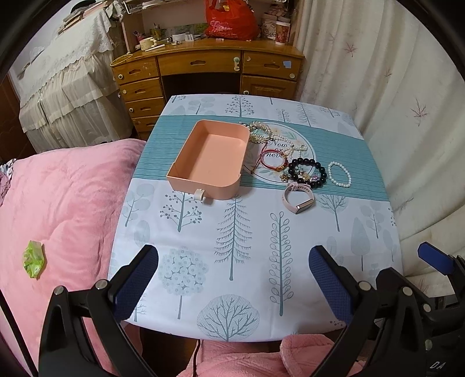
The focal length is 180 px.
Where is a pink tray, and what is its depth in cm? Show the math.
Location: (209, 162)
Edge pixels: (180, 151), (242, 164)
Size in the image = sqrt((242 - 180)^2 + (164 - 151)^2) = 63 px
True size ≈ 13.5 cm
Depth = focal length * true size / size in the image = 180 * 13.5 / 63 = 38.6 cm
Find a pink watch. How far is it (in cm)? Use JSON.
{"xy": [293, 186], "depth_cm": 34.6}
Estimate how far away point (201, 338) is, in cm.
22.3
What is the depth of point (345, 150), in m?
0.426
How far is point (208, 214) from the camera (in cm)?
32.9
